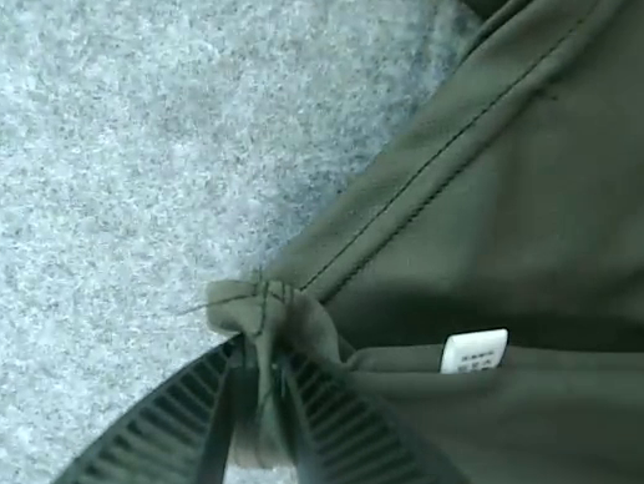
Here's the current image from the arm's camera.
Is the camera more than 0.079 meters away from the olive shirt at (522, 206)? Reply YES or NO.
YES

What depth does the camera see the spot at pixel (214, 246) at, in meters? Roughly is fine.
Approximately 0.16 meters

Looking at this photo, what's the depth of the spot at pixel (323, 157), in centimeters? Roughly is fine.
Approximately 16 centimeters

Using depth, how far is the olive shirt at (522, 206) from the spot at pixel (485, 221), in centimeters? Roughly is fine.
Approximately 1 centimeter

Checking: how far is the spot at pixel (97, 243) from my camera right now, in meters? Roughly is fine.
Approximately 0.16 meters

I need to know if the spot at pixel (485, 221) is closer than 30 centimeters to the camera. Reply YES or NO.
YES

